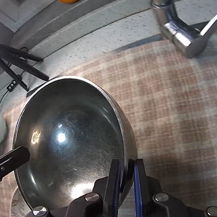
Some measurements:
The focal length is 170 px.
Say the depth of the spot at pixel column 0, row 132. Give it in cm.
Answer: 36.2
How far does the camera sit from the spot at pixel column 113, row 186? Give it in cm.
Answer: 8.6
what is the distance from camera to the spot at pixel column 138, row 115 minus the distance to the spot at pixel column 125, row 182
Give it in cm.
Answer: 13.0
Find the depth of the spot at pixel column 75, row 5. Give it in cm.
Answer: 34.0
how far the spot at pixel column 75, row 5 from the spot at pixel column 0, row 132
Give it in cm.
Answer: 35.1
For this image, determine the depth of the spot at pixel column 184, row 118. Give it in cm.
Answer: 20.5
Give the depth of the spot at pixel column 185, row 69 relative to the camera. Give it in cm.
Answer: 22.4
